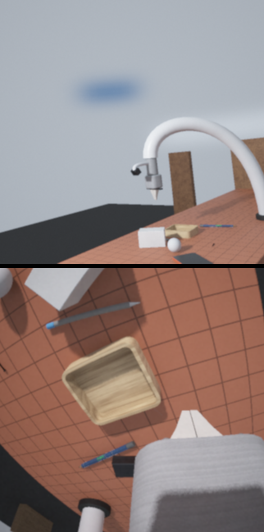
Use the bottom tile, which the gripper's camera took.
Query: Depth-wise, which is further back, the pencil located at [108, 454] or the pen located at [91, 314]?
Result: pencil
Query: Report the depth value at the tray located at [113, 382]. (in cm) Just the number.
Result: 28.1
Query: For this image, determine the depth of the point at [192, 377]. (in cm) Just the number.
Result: 26.7
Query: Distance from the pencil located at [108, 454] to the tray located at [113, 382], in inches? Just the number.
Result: 5.7
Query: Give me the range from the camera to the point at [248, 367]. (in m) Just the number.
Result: 0.247
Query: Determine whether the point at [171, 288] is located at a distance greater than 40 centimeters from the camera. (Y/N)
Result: N.
